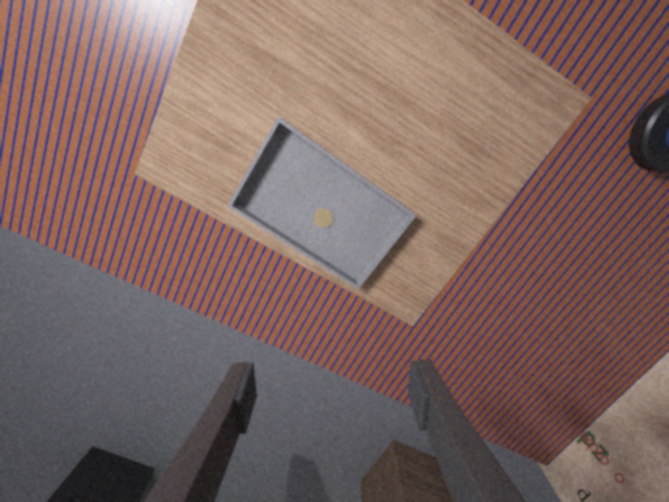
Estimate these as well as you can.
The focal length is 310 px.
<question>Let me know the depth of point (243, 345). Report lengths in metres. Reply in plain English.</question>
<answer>Close to 1.248 metres.</answer>
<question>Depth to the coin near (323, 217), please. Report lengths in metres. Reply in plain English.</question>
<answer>It's roughly 0.398 metres from the lens.</answer>
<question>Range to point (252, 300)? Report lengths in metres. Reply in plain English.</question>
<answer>It's about 0.446 metres away.</answer>
